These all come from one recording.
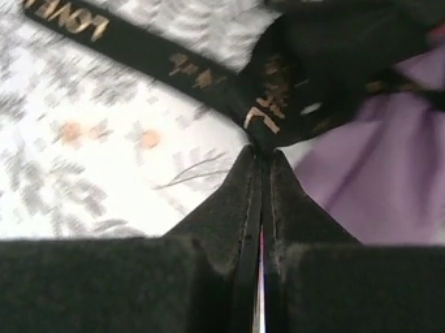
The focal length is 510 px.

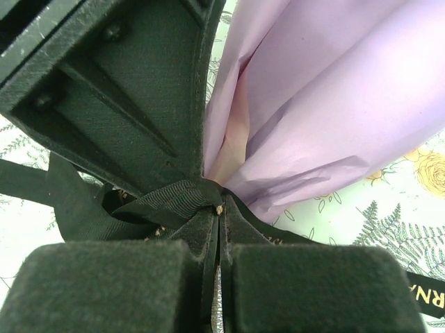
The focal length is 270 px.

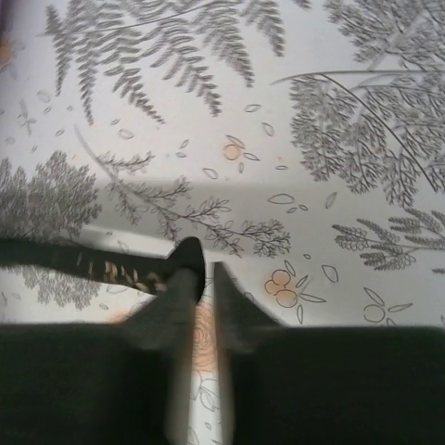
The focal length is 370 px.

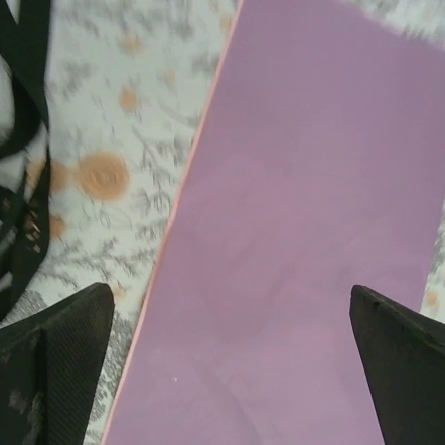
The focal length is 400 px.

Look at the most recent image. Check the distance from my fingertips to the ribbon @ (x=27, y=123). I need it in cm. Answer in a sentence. Distance is 23.3 cm.
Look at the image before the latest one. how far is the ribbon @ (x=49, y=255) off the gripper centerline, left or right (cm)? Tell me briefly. Close to 9.0 cm left.
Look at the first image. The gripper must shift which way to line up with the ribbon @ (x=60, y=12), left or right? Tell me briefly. Easy: left.
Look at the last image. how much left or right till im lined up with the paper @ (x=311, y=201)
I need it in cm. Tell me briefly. 7.5 cm right or so.
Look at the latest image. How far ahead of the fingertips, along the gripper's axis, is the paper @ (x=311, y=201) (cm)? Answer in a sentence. I'd say 18.2 cm.
